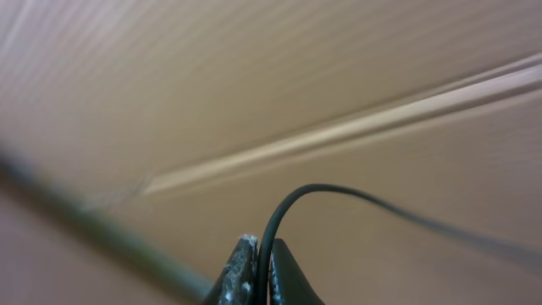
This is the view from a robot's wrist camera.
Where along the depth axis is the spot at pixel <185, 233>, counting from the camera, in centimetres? Around 42.2 cm
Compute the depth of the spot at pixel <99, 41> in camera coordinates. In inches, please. Around 9.5 in
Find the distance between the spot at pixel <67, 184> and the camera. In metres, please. Around 0.420 m
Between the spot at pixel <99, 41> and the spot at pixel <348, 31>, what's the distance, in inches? Around 8.4 in
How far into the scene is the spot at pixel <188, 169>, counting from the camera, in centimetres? Around 31.4 cm
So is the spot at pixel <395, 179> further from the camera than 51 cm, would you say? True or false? False
